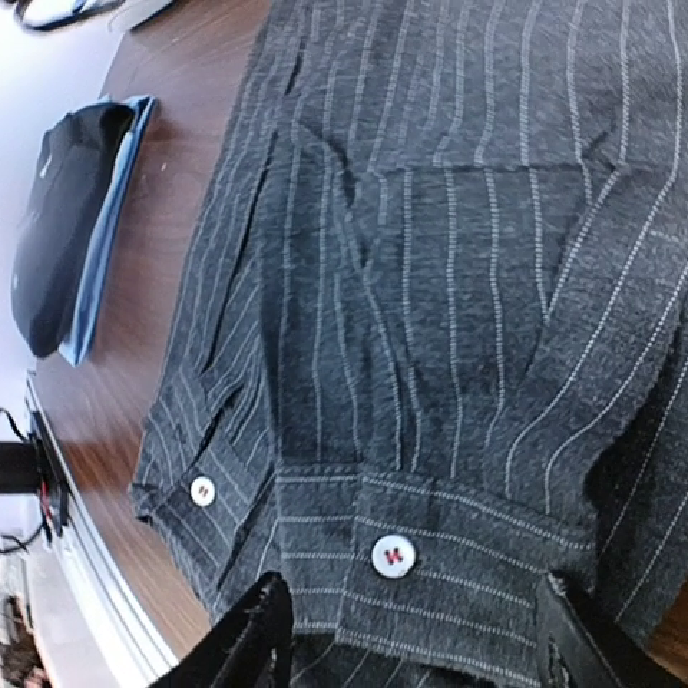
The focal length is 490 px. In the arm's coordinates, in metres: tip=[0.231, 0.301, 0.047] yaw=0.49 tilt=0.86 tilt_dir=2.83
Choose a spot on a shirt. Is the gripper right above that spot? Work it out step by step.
Shirt: at (513, 215)
Spot straight below the gripper: (475, 572)
Offset right in the picture: about 0.016 m
Offset up in the picture: about 0.087 m
Picture right, in the arm's axes = (cos(yaw), sin(yaw)) = (cos(0.49), sin(0.49)) = (0.882, 0.471)
Picture up, in the arm's axes = (-sin(yaw), cos(yaw)) = (-0.471, 0.882)
Move = offset right * picture right + offset up * picture up = 0.016 * (0.882, 0.471) + 0.087 * (-0.471, 0.882) = (-0.027, 0.084) m
Goal = tip + move = (0.231, 0.301) + (-0.027, 0.084) = (0.204, 0.385) m
Length of the move = sqrt((-0.027)^2 + 0.084^2) = 0.088 m
Lined up (within 0.02 m)? 0.088 >= 0.02, so no
